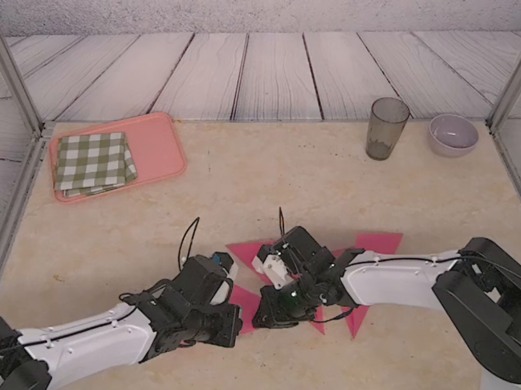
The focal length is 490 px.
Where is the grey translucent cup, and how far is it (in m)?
(388, 120), 1.070 m
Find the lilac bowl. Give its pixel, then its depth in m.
(450, 134), 1.165 m
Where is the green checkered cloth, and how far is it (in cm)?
(85, 165), 113.9 cm
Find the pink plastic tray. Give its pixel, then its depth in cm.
(156, 140), 120.6 cm
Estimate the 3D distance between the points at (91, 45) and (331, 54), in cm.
55.4
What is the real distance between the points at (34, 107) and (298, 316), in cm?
84.3
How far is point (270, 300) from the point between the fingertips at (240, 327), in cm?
9.6
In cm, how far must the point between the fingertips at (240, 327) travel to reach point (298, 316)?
11.7
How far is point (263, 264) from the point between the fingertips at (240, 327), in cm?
11.8
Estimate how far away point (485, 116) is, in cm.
126.0
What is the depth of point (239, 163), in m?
1.16
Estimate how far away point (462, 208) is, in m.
1.07
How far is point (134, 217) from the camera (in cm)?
105.4
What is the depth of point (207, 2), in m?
1.03
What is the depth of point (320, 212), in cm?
107.1
